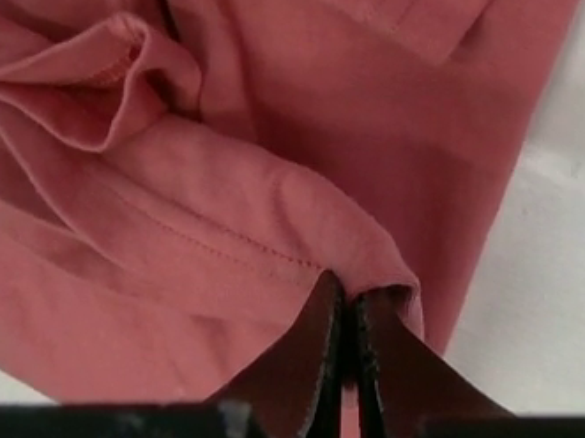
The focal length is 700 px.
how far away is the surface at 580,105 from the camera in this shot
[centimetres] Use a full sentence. The surface at 580,105 is at a depth of 16.8cm.
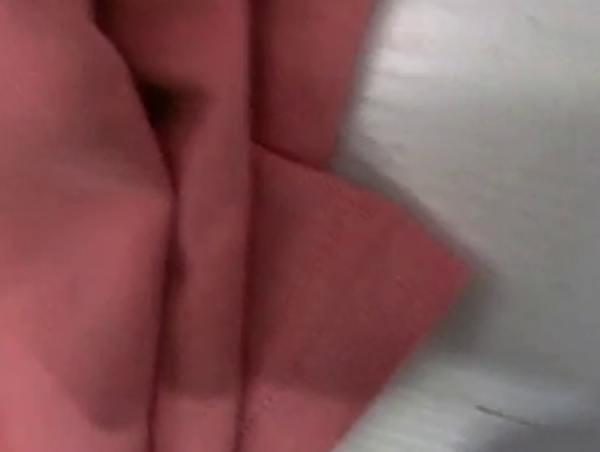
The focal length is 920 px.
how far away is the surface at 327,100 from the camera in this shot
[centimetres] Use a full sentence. The surface at 327,100 is at a depth of 13.3cm.
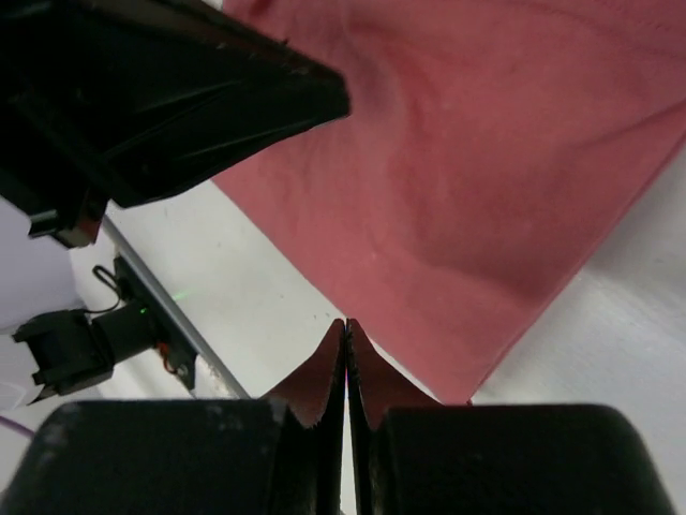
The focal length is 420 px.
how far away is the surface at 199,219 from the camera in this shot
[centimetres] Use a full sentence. The surface at 199,219 is at a depth of 37.6cm.
